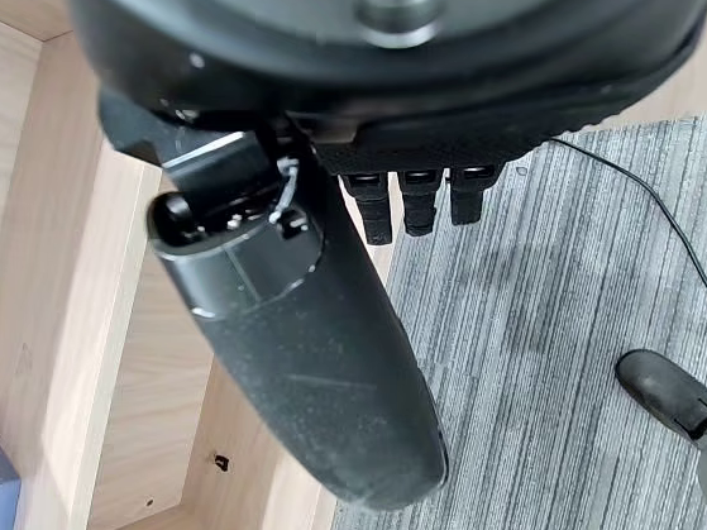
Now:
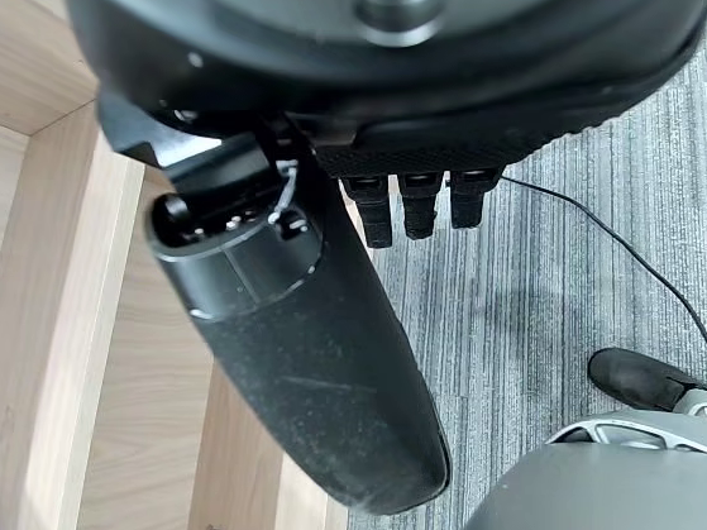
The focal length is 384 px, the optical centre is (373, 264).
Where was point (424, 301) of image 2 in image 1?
[449, 274]
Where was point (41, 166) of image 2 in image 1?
[55, 82]
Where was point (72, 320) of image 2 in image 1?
[93, 272]
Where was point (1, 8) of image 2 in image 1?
out of view
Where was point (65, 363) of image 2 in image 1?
[85, 316]
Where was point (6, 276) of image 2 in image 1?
[19, 201]
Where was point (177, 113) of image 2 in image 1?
on the gripper
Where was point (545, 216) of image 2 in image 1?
[599, 208]
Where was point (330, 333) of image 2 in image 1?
on the gripper
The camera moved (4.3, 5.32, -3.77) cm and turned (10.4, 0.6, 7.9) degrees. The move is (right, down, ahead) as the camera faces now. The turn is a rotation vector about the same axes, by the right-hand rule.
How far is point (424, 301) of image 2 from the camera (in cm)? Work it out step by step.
Match in image 1: (449, 274)
Lens distortion: small
Corrected for the turn = (449, 274) rotated by (-10.4, -0.6, -7.9) degrees = (452, 334)
Shift in y = 334 - 301 = 33 px
Pixels from centre = 334 - 264 = 70 px
Depth = (focal length * move down - pixels from centre * move ahead) / shift = (384 * 5.32 - 70 * (-3.77)) / 33 = (2042.88 - (-263.9)) / 33 = 2306.78 / 33 = 69.9 cm
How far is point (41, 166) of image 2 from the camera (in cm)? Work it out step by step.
Match in image 1: (55, 82)
Lens distortion: small
Corrected for the turn = (55, 82) rotated by (-10.4, -0.6, -7.9) degrees = (50, 202)
Shift in y = 202 - 166 = 36 px
Pixels from centre = 202 - 264 = -62 px
Depth = (focal length * move down - pixels from centre * move ahead) / shift = (384 * 5.32 - (-62) * (-3.77)) / 36 = (2042.88 - 233.74) / 36 = 1809.14 / 36 = 50.3 cm
